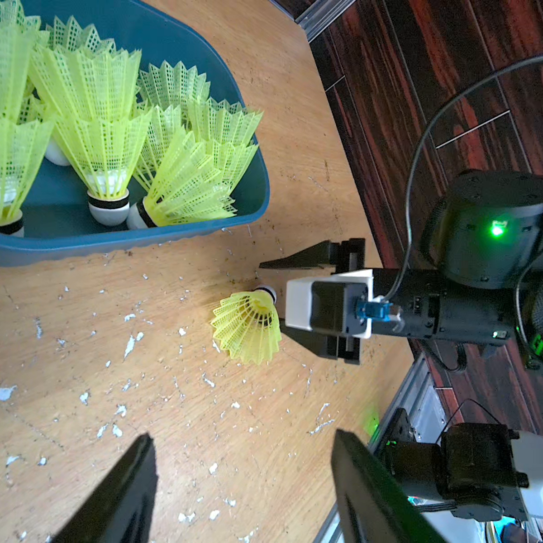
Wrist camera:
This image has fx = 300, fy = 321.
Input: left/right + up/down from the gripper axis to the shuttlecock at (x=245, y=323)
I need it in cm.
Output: 0.9 right and 8.9 down
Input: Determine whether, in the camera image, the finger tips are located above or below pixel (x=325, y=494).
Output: above
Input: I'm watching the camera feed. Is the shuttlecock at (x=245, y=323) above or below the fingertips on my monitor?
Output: above
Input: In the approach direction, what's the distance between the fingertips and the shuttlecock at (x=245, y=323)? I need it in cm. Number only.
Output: 18.5
